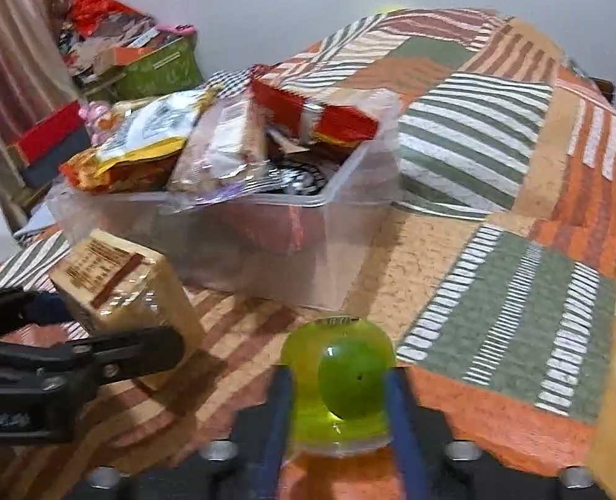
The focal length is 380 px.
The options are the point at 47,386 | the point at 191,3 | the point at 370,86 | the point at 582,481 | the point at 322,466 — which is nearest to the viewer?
the point at 582,481

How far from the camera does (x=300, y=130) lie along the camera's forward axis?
211mm

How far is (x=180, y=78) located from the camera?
164.0 cm

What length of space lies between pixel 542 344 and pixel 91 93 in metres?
1.957

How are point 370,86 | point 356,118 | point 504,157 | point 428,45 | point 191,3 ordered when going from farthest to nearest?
point 191,3 > point 428,45 > point 370,86 > point 504,157 > point 356,118

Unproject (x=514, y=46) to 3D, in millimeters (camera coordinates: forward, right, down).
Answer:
(474, 312, -329)

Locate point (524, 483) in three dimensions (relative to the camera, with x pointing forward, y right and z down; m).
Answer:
(0.060, 0.046, 0.049)

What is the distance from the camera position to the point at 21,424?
0.083 meters

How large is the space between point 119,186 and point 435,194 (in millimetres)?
243

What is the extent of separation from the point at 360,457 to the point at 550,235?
19.2cm

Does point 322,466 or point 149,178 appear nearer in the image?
point 322,466

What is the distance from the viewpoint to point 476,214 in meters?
0.258

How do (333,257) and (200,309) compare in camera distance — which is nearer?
(333,257)

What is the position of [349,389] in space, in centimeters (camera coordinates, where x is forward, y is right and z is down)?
(11.5, 1.3, 4.4)

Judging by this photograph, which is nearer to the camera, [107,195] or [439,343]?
[439,343]

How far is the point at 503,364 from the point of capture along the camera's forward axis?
14.7cm

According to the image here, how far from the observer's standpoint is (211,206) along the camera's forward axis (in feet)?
0.617

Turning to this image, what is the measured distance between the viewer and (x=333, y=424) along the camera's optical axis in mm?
114

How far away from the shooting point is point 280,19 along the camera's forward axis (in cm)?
147.2

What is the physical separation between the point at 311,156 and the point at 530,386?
19.4 cm

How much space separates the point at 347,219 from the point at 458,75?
0.320 metres

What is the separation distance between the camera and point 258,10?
146.8 cm

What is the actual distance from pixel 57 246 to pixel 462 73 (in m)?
0.507
